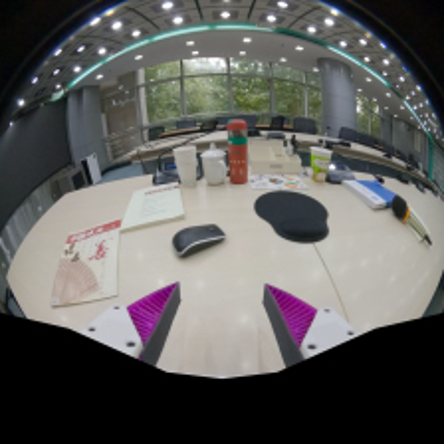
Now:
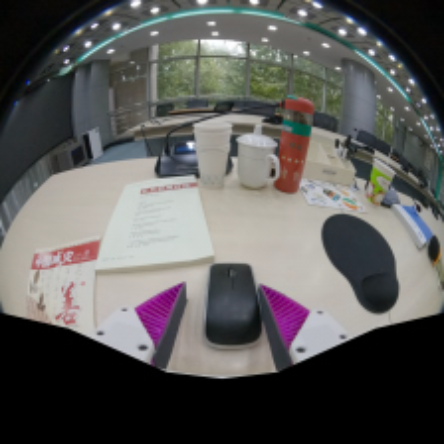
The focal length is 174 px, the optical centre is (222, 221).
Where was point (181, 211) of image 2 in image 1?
[169, 199]
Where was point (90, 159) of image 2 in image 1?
[90, 184]
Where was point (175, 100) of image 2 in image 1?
[165, 122]
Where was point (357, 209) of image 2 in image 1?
[297, 186]
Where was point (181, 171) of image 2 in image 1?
[170, 180]
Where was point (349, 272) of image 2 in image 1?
[271, 219]
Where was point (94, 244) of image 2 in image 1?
[117, 221]
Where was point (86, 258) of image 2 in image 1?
[113, 228]
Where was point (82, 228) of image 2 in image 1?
[107, 217]
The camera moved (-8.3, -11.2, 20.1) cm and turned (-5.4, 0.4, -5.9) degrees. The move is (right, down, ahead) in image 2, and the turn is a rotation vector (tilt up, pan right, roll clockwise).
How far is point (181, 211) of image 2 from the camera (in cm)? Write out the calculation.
Match in image 1: (169, 199)
Lens distortion: small
Without the rotation = (169, 199) rotated by (5.4, -0.4, 5.9) degrees = (170, 176)
Parallax in y = 176 − 211 = -35 px
Pixels from centre = 176 − 221 = -45 px
Depth = (focal length × move down − pixels from centre × move ahead) / parallax = (174 × (-11.2) − (-45) × 20.1) / (-35) = (-1948.8 − (-904.5)) / (-35) = -1044.3 / (-35) = 29.8 cm
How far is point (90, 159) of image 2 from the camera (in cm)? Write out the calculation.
Match in image 1: (90, 184)
Lens distortion: too large to triangulate
Depth ≈ 301.1 cm
